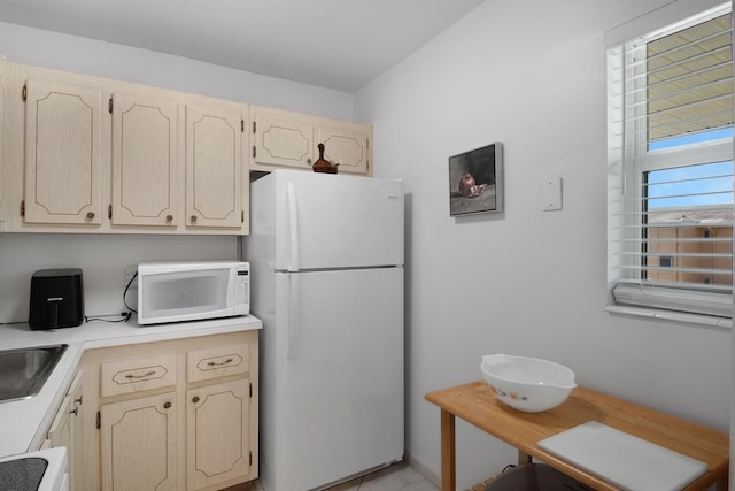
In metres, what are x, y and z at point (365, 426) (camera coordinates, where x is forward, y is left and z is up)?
(2.20, 0.01, -1.00)

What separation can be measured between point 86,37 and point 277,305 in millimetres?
1836

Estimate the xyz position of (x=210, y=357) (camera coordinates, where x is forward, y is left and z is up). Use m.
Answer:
(2.01, 0.79, -0.56)

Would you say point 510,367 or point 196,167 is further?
point 196,167

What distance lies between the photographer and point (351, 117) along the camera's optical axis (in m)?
3.05

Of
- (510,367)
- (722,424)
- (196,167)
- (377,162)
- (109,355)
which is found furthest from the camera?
(377,162)

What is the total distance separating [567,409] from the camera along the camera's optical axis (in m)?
1.24

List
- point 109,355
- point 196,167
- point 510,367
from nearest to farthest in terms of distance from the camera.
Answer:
point 510,367, point 109,355, point 196,167

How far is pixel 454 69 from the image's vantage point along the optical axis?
82.3 inches

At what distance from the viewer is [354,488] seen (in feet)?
7.14

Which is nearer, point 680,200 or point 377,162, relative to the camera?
point 680,200

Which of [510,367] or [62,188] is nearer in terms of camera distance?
[510,367]

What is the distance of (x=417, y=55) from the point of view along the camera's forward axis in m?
2.35

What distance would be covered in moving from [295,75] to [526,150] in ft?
5.60

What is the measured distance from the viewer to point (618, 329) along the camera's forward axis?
1.38 m

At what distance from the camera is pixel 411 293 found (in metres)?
2.42

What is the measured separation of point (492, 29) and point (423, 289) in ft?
4.51

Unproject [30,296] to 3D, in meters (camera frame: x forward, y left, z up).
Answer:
(1.92, 1.63, -0.24)

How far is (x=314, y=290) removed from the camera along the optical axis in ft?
6.70

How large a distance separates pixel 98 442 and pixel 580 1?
2.70m

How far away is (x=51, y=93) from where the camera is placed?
1860 millimetres

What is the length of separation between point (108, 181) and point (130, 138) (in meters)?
0.24

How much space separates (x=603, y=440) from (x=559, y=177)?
0.95 meters
